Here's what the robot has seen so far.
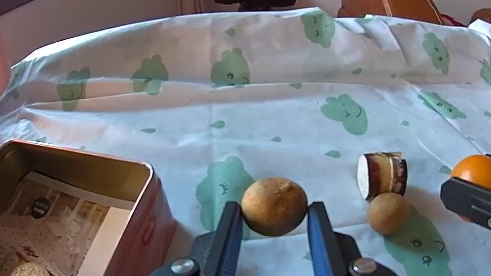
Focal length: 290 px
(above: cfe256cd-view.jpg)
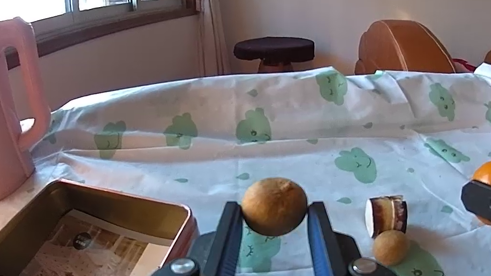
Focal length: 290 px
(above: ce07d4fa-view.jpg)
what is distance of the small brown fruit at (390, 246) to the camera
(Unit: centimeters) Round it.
About 18 cm.
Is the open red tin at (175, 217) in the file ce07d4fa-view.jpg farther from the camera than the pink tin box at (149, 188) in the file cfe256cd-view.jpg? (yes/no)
Yes.
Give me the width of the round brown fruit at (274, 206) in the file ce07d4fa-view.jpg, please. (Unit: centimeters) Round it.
About 3 cm.
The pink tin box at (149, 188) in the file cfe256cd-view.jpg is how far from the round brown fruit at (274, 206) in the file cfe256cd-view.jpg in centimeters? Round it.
About 7 cm.
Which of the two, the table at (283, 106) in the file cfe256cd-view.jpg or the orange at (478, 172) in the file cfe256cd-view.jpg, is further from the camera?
The table.
